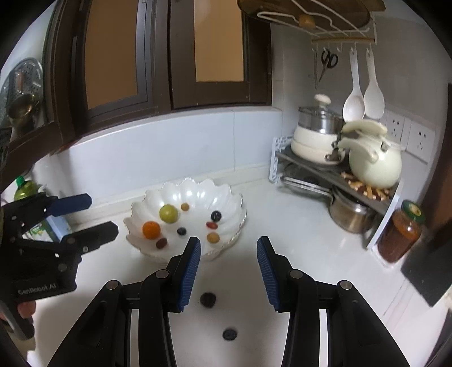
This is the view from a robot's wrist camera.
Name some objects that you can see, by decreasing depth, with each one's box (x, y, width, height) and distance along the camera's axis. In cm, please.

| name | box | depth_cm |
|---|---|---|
| white scalloped bowl | [124, 178, 123, 85] | 48.3 |
| dark blueberry | [210, 211, 12, 11] | 42.3 |
| white pot | [291, 139, 54, 26] | 42.1 |
| green round fruit | [159, 204, 19, 20] | 41.0 |
| cream ceramic pot | [291, 95, 53, 70] | 39.9 |
| small yellow fruit | [207, 232, 13, 12] | 36.6 |
| stainless steel saucepan | [280, 176, 96, 58] | 35.9 |
| white spoon | [343, 48, 22, 74] | 33.0 |
| dark blueberry | [200, 292, 16, 16] | 25.0 |
| dark blueberry | [222, 328, 16, 13] | 20.5 |

